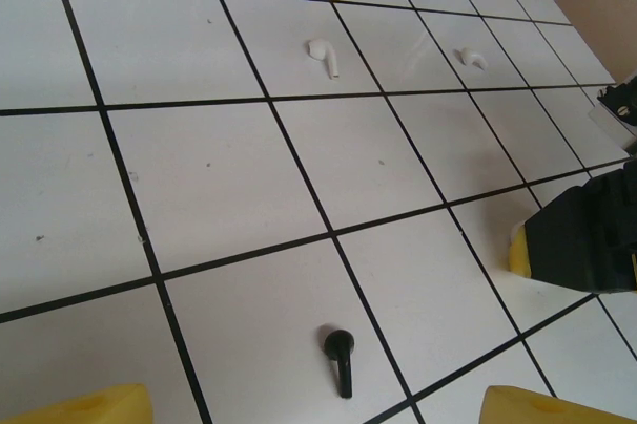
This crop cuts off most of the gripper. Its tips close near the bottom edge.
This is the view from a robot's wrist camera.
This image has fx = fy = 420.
What's the planar correction from the current tool axis to the white rounded plastic earbud at pixel (323, 55)? -> Right 0.7 centimetres, up 6.8 centimetres.
How far are the fingers' ends from the black comma-shaped plastic earbud at pixel (341, 358)? -> 11.1 centimetres.
remaining gripper advance to the white rounded plastic earbud at pixel (323, 55)? -> 27.2 centimetres.
